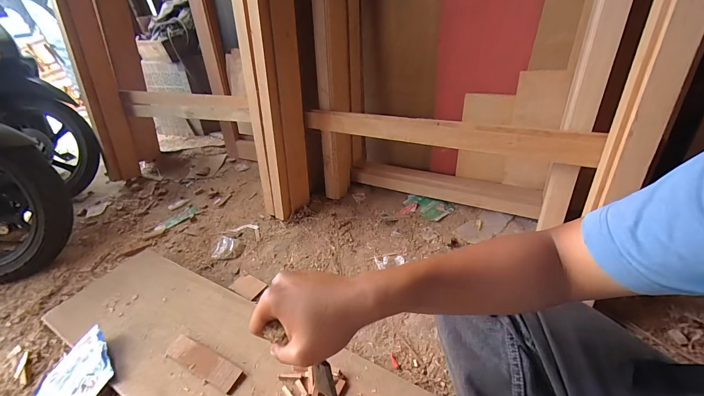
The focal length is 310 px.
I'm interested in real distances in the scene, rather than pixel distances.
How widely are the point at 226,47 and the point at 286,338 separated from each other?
156.0cm

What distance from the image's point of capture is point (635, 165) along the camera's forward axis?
532mm

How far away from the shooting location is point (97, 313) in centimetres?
76.9

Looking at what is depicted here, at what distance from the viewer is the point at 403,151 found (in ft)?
3.78

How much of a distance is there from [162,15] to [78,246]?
113.7 cm

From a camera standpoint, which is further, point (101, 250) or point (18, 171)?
point (101, 250)

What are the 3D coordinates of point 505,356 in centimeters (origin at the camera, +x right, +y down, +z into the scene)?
(19.3, 20.1, 39.2)

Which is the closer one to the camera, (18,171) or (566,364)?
(566,364)

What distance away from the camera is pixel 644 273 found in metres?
0.27

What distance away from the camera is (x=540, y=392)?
1.194 ft

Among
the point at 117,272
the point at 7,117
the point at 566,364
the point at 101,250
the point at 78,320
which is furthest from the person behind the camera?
the point at 7,117

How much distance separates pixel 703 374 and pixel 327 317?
0.46 meters

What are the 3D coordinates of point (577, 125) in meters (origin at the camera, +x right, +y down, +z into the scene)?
(0.519, -0.166, 0.716)

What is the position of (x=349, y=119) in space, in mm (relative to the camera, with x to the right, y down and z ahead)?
(-7, -236, 935)

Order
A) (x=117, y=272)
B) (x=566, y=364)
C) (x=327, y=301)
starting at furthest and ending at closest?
(x=117, y=272) > (x=566, y=364) > (x=327, y=301)

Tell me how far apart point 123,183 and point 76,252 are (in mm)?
475

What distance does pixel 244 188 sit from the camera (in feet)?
4.21

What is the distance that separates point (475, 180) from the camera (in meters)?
1.07

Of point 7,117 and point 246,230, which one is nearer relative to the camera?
point 246,230

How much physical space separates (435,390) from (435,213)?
1.840 ft

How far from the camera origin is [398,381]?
57.5 centimetres

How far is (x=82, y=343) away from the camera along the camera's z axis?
69.0cm

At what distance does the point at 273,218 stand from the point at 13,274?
2.731 ft
